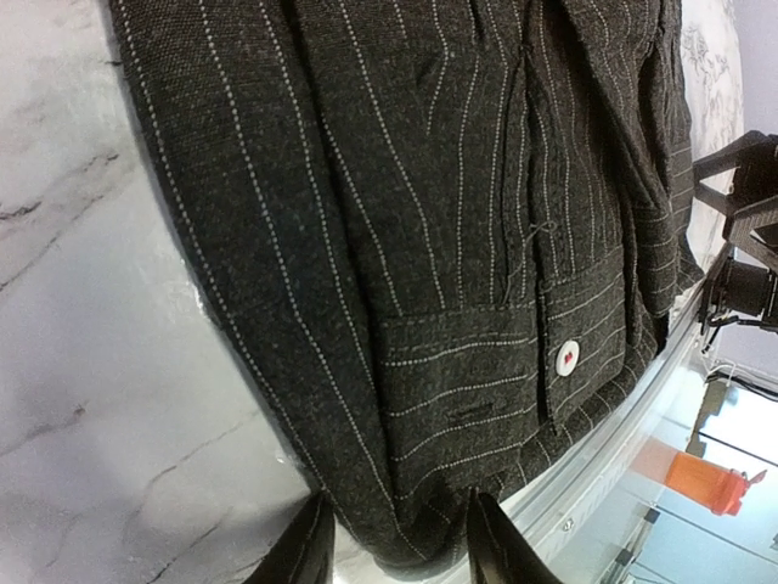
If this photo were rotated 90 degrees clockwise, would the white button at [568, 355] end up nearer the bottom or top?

bottom

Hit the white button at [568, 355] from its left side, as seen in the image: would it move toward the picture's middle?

no

